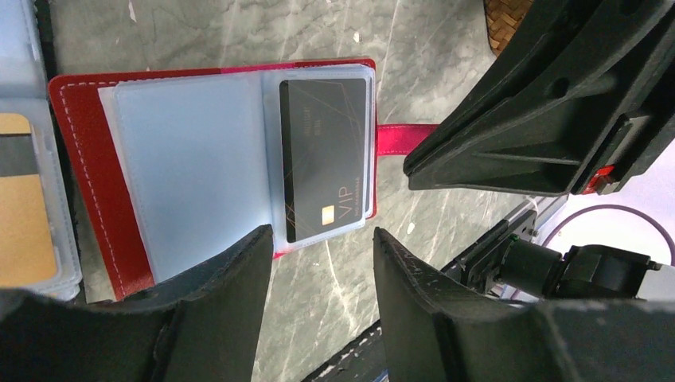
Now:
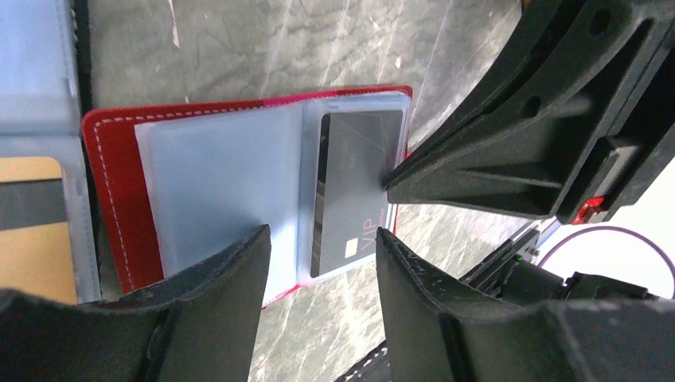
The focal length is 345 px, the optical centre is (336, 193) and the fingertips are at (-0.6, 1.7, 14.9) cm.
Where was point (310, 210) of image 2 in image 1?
[279, 176]
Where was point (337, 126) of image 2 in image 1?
[296, 93]
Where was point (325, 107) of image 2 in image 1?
[283, 75]
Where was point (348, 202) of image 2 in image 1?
[318, 169]
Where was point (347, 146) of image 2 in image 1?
[309, 112]
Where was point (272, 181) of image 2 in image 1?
[237, 146]
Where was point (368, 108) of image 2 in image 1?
[327, 76]
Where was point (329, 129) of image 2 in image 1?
[289, 96]
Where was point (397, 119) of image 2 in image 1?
[360, 88]
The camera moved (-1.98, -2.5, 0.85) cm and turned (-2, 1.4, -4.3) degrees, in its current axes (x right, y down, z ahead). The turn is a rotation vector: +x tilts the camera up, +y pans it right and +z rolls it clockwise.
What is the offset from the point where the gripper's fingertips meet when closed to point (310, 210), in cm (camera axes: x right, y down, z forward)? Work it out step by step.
Same point in image 1: (279, 176)
Lens distortion: small
With the camera's turn undone = (279, 176) rotated by (2, -1.4, 4.3) degrees = (272, 159)
Shift in y = 159 - 210 = -51 px
Pixels from centre = 159 - 193 = -34 px
Depth = (focal length × move down - pixels from centre × move ahead) / shift = (345 × (-2.5) - (-34) × 0.85) / (-51) = (-862.5 - (-28.9)) / (-51) = -833.6 / (-51) = 16.3 cm
Right of the camera = (x - centre x) × depth / focal length = (310 - 336) × 16.3 / 345 = -1.2 cm
Down from the camera = (y - centre y) × depth / focal length = (210 - 193) × 16.3 / 345 = 0.8 cm
Offset = (right, down, depth) - fingertips = (-1.2, 0.8, 16.3) - (-0.6, 1.7, 14.9) = (-0.6, -0.9, 1.4) cm
Between the fingers? no
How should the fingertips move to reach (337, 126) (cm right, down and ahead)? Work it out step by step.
Same point in image 1: (296, 93)
Lens distortion: small
With the camera's turn undone = (296, 93) rotated by (2, -1.4, 4.3) degrees = (295, 76)
Shift in y = 76 - 126 = -50 px
Pixels from centre = 76 - 193 = -117 px
Depth = (focal length × move down - pixels from centre × move ahead) / shift = (345 × (-2.5) - (-117) × 0.85) / (-50) = (-862.5 - (-99.45)) / (-50) = -763.05 / (-50) = 15.3 cm
Right of the camera = (x - centre x) × depth / focal length = (337 - 336) × 15.3 / 345 = 0.0 cm
Down from the camera = (y - centre y) × depth / focal length = (126 - 193) × 15.3 / 345 = -3.0 cm
Offset = (right, down, depth) - fingertips = (0.0, -3.0, 15.3) - (-0.6, 1.7, 14.9) = (0.6, -4.7, 0.4) cm
Between the fingers? no
